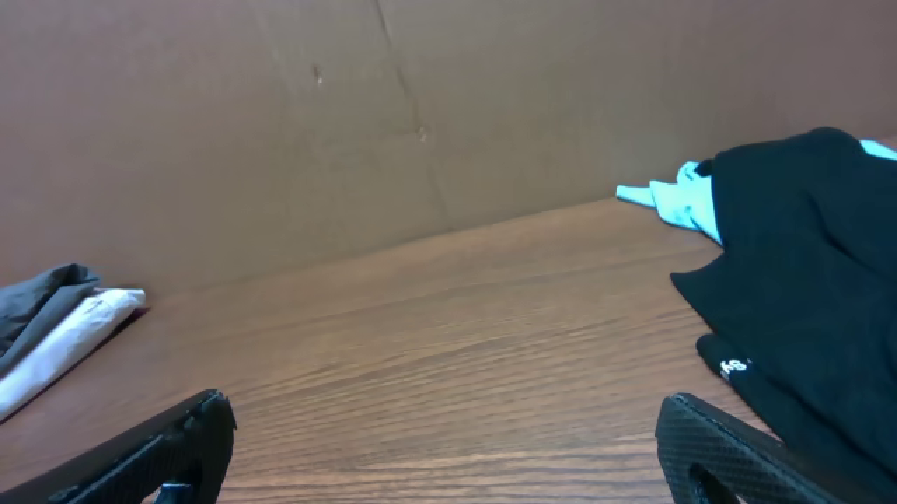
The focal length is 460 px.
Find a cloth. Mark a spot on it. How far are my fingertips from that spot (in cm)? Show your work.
Where the fingertips would meet: at (443, 416), depth ≈ 9.5 cm
Cloth: at (104, 308), depth ≈ 65.0 cm
Ahead = object depth - fingertip depth = 65.0 - 9.5 = 55.5 cm
Right of the fingertips ≈ -49.1 cm
Down from the fingertips ≈ 5.0 cm
Distance = sqrt(ahead^2 + right^2 + down^2) = sqrt(55.5^2 + (-49.1)^2 + 5.0^2) = 74.3 cm
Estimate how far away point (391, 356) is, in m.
0.43
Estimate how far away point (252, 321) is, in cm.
57.8
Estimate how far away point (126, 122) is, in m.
0.61
